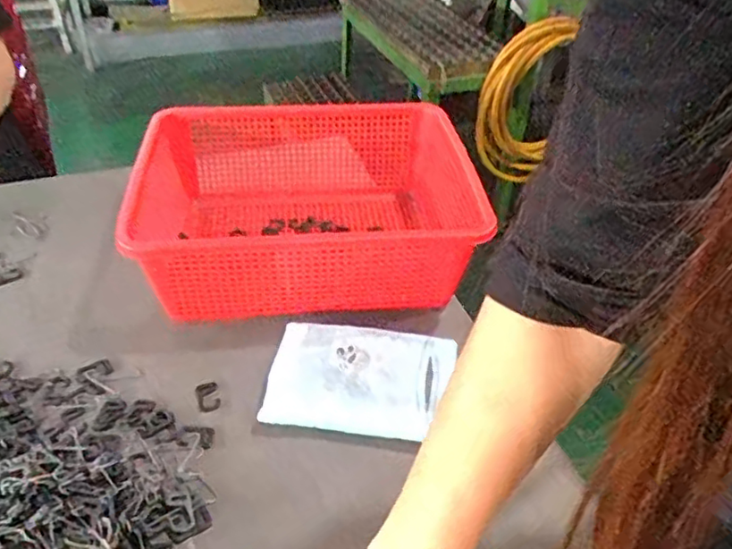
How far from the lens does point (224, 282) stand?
0.58m

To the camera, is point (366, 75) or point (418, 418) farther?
point (366, 75)

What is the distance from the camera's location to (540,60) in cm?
154.3

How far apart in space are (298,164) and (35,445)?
44.8cm

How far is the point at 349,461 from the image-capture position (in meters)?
0.49

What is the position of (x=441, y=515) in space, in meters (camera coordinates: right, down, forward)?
(0.041, 0.132, 0.342)

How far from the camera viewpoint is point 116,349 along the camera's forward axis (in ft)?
1.94

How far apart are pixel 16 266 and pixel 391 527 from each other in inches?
20.67

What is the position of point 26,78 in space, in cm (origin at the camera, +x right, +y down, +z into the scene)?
(-57.5, -33.2, 103.2)

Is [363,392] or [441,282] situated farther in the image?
[441,282]

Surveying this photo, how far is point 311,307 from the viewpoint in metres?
0.62

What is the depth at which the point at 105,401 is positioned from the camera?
53.8 cm

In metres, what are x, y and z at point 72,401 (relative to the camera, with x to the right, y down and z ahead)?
(-0.256, 0.111, 0.536)

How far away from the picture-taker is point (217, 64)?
2631 mm

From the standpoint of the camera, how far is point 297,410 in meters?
0.52

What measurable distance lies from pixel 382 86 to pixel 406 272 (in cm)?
217.4

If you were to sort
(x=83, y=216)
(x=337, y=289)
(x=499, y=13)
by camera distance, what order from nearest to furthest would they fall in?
(x=337, y=289), (x=83, y=216), (x=499, y=13)

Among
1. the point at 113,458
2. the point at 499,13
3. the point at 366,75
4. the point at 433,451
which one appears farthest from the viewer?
the point at 366,75

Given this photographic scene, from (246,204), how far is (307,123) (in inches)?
5.10

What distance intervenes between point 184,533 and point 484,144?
1.31 metres

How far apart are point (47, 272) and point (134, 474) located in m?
0.30

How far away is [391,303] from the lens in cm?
63.3
